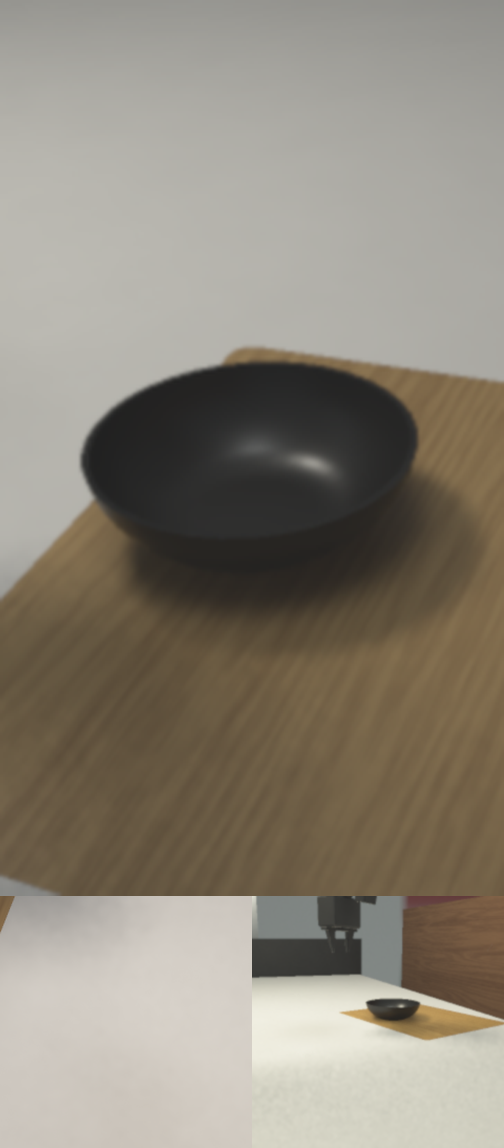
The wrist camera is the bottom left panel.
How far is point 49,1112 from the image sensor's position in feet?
0.908

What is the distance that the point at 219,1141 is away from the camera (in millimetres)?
281

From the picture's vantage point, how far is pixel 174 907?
0.251 metres

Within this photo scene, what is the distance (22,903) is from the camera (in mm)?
251

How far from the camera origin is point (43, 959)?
0.258 meters

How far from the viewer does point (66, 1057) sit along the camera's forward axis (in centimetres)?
26.9
